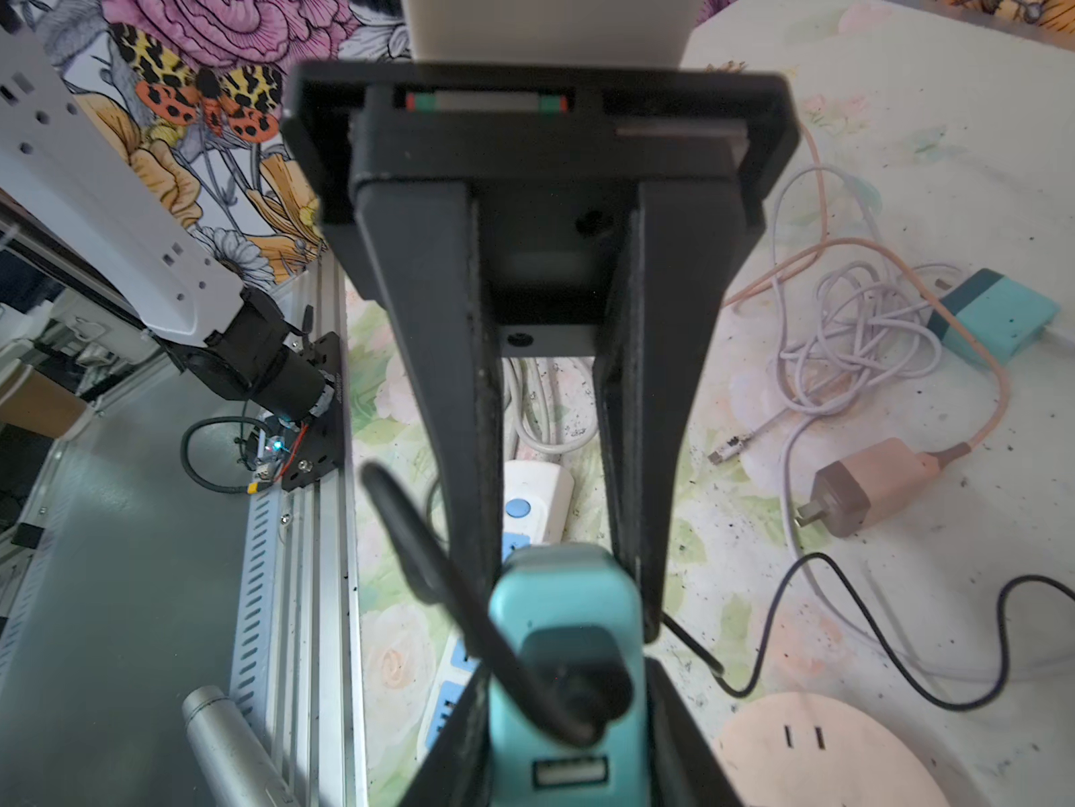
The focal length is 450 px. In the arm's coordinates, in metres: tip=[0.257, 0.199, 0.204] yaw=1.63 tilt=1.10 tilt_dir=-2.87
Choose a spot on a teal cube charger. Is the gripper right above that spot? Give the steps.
Teal cube charger: pixel (1004, 312)
Where the gripper would land: (562, 685)
Offset right in the picture: about 0.210 m
Offset up in the picture: about 0.186 m
Picture right, in the arm's axes = (cos(yaw), sin(yaw)) = (cos(1.63), sin(1.63)) = (-0.059, 0.998)
Picture up, in the arm's axes = (-sin(yaw), cos(yaw)) = (-0.998, -0.059)
Move = offset right * picture right + offset up * picture up = 0.210 * (-0.059, 0.998) + 0.186 * (-0.998, -0.059) = (-0.198, 0.199) m
Target = tip + move = (0.257, 0.199) + (-0.198, 0.199) = (0.059, 0.398) m
Distance to move = sqrt((-0.198)^2 + 0.199^2) = 0.281 m
Lined up (within 0.02 m)? 0.281 >= 0.02, so no
